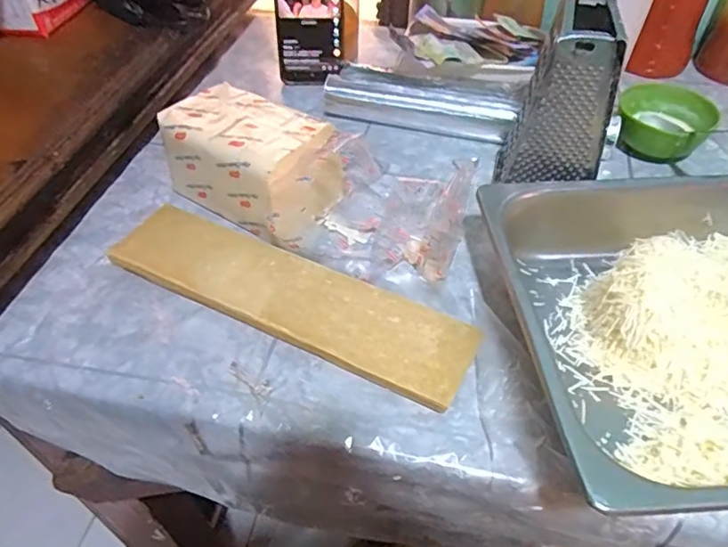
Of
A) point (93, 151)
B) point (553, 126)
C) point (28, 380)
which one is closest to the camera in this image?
point (28, 380)

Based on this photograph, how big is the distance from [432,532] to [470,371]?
0.391 ft

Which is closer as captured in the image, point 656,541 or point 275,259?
point 656,541

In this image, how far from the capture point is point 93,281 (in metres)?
0.442

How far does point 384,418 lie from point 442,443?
0.041 metres

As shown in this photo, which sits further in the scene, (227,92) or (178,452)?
(227,92)

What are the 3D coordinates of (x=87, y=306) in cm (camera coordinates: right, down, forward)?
(-21.4, 2.5, 42.6)

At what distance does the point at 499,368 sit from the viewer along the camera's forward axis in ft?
1.226

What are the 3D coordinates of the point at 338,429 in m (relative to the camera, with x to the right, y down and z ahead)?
(-0.016, 0.102, 0.357)

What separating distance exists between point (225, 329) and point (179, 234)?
0.100m

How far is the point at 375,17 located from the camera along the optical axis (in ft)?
2.783

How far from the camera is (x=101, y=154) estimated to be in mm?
499

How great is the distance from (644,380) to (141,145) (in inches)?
19.77

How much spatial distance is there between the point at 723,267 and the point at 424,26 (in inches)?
16.43

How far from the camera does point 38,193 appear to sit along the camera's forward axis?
1.381 feet

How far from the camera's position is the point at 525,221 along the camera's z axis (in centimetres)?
43.8

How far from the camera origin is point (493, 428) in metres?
0.357

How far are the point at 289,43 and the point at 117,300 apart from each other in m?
0.356

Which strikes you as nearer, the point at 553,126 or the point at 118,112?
the point at 553,126

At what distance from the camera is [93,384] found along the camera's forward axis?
1.248ft

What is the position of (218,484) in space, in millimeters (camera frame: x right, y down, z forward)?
(-105, 152, 396)

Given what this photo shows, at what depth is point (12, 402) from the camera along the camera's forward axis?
400mm

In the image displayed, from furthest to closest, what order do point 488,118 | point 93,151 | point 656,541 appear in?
point 488,118, point 93,151, point 656,541
